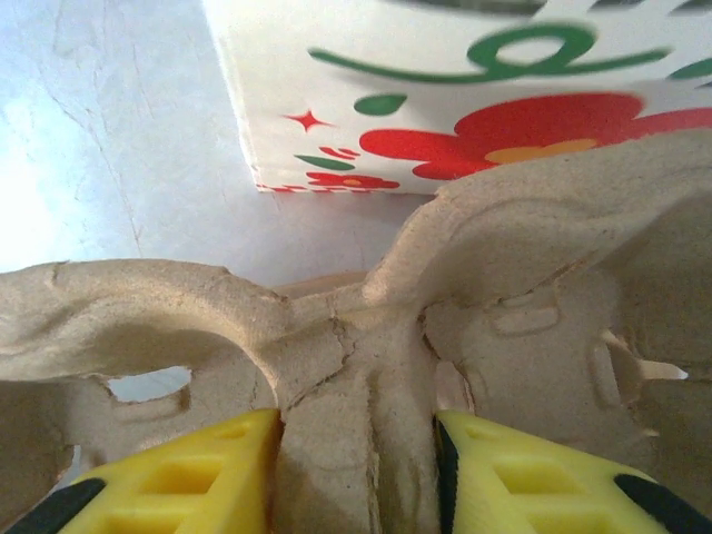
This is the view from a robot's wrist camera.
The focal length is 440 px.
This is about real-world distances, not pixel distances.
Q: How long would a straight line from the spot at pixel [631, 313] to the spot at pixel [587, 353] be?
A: 0.015 metres.
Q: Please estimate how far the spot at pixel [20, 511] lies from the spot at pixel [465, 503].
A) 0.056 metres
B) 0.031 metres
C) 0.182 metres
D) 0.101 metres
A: D
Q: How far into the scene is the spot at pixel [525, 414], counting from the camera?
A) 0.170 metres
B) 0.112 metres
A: B
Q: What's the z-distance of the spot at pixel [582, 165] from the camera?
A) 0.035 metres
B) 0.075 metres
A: B
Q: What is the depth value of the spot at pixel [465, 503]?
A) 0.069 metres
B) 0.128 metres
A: A
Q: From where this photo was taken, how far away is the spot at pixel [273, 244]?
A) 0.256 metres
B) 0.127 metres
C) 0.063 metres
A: A
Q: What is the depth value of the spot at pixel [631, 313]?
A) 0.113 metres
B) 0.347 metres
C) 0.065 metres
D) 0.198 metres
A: A
